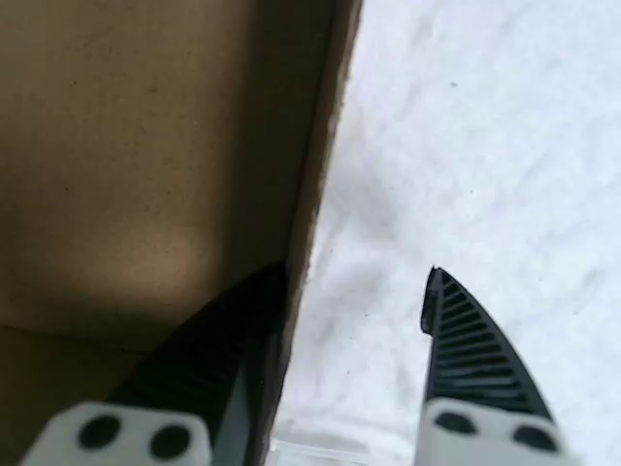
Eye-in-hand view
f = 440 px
Between the cardboard box at pixel [147, 147] and the spot at [457, 355], what's closest to the camera?
the spot at [457, 355]

distance from camera to the spot at [450, 375]?
0.089 m

Of the spot at [380, 291] and the spot at [506, 350], which lies nearer to the camera?
the spot at [506, 350]

